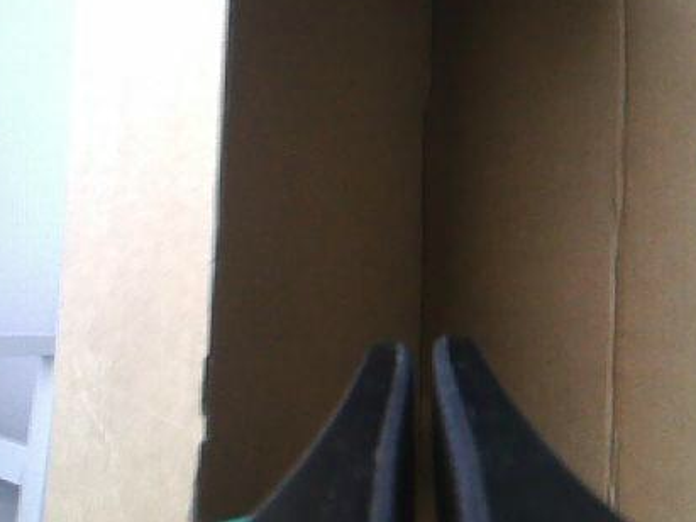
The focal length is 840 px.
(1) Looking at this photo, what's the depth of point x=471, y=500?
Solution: 8.0 cm
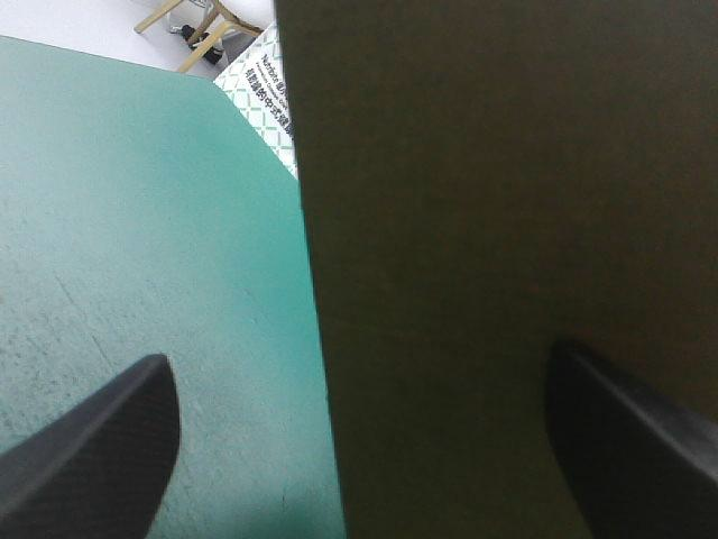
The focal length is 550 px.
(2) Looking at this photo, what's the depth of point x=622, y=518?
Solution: 9.0 cm
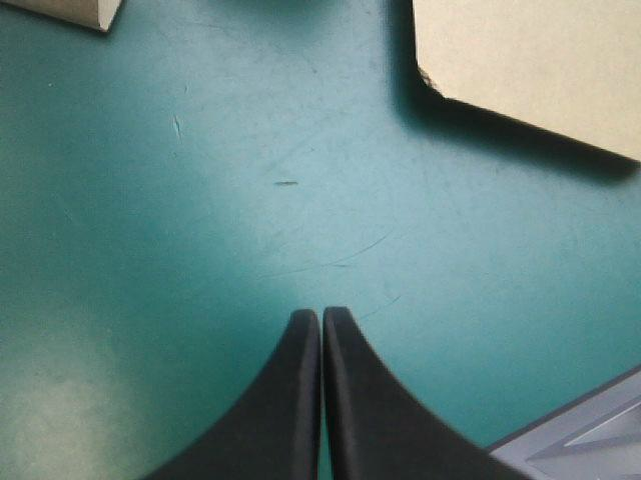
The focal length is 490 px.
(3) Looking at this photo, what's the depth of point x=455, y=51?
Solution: 21.8 cm
